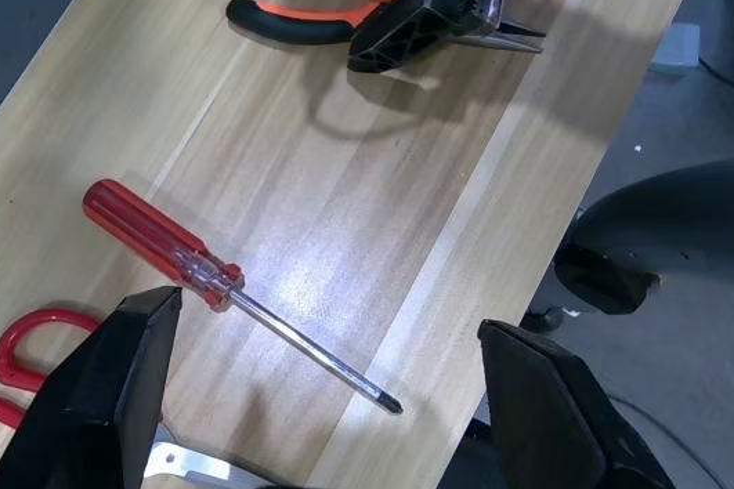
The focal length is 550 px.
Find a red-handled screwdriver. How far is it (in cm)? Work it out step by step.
Position in the image: (170, 247)
Edges: (88, 189), (400, 413)
Size in the image = sqrt((400 - 88)^2 + (413 - 189)^2) = 384 px
Real size ≈ 18.7 cm
Depth = focal length * real size / size in the image = 550 * 18.7 / 384 = 26.8 cm
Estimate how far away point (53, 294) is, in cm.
28.6
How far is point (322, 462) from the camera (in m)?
0.249
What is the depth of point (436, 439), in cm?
24.4
